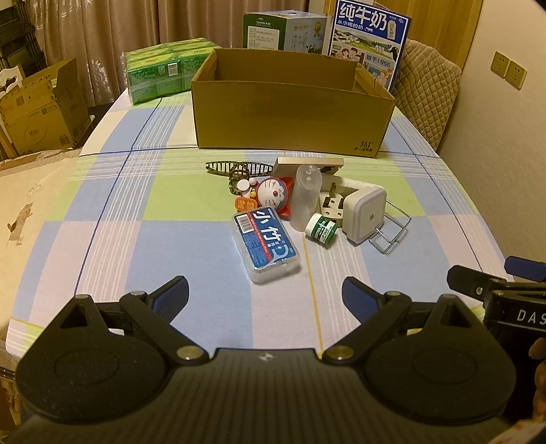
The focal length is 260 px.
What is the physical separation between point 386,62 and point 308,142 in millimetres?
454

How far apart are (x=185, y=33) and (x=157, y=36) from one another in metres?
0.173

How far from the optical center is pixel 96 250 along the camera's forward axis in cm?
28.1

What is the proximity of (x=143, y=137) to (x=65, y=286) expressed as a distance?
0.322 meters

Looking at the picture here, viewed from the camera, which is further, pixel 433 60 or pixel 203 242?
pixel 433 60

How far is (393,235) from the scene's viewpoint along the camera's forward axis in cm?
34.3

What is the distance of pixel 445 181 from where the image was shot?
44.3 cm

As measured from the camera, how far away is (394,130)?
543 mm

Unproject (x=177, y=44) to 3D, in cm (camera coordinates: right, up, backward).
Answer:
(-28.4, 53.3, -59.6)

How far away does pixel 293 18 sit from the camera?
0.477 m

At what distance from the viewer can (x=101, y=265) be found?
268mm

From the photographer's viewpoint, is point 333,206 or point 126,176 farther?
point 126,176

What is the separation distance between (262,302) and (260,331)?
0.109 ft

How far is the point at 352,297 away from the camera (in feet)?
0.403

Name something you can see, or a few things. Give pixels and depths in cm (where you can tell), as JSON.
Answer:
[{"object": "wire rack", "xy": [391, 230]}, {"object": "checked cloth", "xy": [142, 211], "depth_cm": 33.0}, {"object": "open cardboard box", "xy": [290, 117], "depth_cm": 38.7}, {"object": "white square night light", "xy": [365, 213], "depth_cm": 30.3}, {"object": "blue-labelled clear case", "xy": [266, 240]}, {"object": "dark hair clip", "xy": [238, 167], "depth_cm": 37.3}]

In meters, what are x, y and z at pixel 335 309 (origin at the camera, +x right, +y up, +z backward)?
(0.070, -0.097, -0.270)

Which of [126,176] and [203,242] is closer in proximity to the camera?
[203,242]

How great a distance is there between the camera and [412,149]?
0.503 metres
